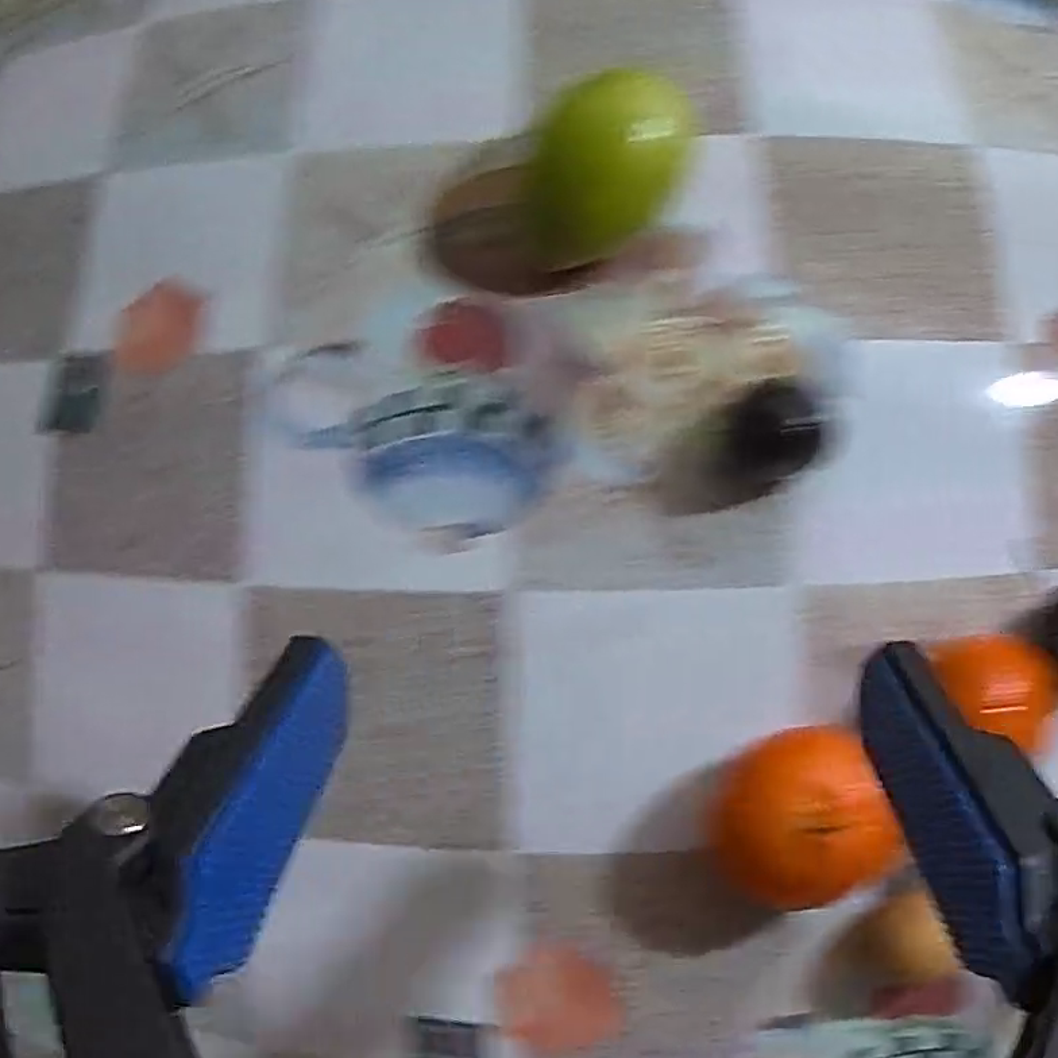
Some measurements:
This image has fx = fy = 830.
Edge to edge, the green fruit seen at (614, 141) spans four centimetres.
